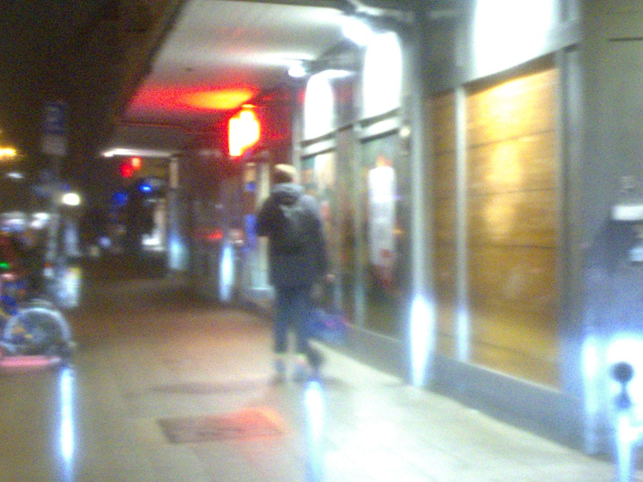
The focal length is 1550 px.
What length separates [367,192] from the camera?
16188 millimetres

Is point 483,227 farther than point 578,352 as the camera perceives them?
Yes

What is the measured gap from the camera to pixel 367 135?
631 inches

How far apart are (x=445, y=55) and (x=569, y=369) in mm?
3751

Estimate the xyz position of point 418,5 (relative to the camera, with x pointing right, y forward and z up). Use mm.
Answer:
(829, 13228, 1998)

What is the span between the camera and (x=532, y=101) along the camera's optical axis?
34.2 feet

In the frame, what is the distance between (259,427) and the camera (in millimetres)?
11344

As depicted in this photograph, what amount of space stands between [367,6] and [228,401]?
359cm

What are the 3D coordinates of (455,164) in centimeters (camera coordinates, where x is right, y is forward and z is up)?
(108, 1246, 61)

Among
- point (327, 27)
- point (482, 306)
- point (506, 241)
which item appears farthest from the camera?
point (327, 27)

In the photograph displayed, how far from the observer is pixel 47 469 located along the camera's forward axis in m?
9.93

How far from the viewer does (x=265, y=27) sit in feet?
51.3

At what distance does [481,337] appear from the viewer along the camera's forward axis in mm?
11841

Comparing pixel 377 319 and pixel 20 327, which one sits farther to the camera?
pixel 20 327

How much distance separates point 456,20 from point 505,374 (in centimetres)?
313

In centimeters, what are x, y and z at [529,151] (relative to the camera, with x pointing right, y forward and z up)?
(143, 1067, 62)

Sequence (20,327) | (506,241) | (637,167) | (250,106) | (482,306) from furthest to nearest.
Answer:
1. (250,106)
2. (20,327)
3. (482,306)
4. (506,241)
5. (637,167)

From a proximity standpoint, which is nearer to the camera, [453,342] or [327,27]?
[453,342]

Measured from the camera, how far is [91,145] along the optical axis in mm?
19787

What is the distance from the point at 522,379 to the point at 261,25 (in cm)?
591

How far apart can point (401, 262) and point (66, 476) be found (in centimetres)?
574

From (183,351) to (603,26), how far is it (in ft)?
34.3

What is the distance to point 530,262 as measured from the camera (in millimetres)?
10517
